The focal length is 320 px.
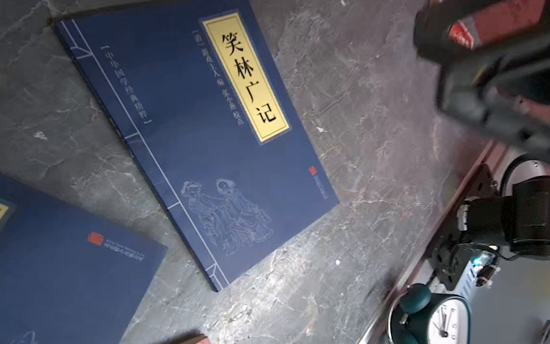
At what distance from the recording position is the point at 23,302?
195 mm

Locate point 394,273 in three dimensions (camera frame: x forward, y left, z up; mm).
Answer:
(350, -138, -111)

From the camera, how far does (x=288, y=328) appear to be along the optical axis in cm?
28.0

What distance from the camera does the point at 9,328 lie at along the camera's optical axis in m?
0.190

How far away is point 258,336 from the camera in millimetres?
267

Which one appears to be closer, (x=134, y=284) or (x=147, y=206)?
(x=134, y=284)

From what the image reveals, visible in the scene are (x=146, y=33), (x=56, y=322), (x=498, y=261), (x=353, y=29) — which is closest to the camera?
(x=56, y=322)

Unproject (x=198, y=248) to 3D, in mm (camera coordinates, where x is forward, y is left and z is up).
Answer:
(249, 53, -54)

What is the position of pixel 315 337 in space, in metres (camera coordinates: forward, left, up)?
(0.291, -0.039, -0.146)

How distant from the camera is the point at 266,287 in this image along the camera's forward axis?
0.278 metres

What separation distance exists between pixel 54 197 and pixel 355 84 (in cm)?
27.8

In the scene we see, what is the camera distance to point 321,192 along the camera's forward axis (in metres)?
0.298

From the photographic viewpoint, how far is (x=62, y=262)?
205 mm

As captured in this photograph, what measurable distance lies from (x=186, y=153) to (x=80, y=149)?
6.1 centimetres

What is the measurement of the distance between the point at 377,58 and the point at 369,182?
0.453 feet

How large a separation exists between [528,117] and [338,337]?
0.273 meters

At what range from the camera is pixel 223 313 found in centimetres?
25.9

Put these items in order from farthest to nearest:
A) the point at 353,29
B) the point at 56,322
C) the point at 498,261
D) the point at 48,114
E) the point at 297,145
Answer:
1. the point at 498,261
2. the point at 353,29
3. the point at 297,145
4. the point at 48,114
5. the point at 56,322

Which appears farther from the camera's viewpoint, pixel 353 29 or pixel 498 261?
pixel 498 261

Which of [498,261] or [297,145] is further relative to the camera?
[498,261]

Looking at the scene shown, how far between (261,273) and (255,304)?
0.94 inches

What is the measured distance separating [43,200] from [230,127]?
122mm

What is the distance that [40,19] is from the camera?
9.44 inches
